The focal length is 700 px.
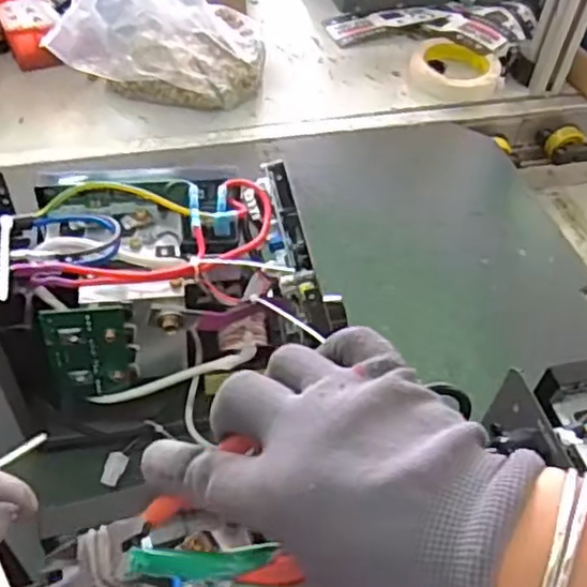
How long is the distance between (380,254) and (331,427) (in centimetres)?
42.7

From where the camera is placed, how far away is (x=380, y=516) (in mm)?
221

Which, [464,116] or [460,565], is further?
[464,116]

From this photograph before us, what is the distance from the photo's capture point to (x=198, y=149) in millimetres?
727

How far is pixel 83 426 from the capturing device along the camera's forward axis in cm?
48.4

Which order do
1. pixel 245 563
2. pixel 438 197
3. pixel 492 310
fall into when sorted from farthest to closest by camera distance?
pixel 438 197 → pixel 492 310 → pixel 245 563

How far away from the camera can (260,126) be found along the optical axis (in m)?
0.766

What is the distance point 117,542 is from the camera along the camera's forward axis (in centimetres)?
28.2

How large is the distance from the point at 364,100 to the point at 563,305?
0.342 meters

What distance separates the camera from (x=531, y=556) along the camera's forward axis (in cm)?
21.2

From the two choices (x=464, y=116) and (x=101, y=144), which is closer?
(x=101, y=144)

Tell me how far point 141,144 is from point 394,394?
0.550 metres

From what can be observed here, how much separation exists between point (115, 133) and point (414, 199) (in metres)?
0.321

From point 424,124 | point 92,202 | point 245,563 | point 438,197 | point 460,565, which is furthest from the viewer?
point 424,124

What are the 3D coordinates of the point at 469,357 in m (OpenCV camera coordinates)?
(0.147, 0.053, 0.578)

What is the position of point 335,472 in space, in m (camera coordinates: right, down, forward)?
(0.014, 0.058, 0.226)

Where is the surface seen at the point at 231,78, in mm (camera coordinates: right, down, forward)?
(-66, -231, 752)

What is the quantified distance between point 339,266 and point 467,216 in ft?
0.489

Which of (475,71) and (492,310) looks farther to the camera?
(475,71)

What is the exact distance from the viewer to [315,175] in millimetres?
711

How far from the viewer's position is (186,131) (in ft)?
2.440

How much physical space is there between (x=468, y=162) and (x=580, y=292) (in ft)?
0.625

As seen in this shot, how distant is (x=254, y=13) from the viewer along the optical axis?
0.932m
